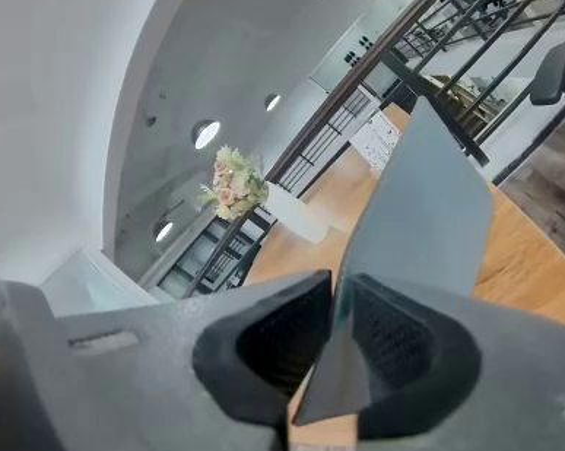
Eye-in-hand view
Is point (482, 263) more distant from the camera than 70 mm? Yes.
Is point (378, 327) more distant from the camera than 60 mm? Yes.
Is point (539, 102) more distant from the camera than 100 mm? Yes.
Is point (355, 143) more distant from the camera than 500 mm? No.
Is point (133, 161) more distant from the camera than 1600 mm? Yes.
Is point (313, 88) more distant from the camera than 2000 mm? Yes.
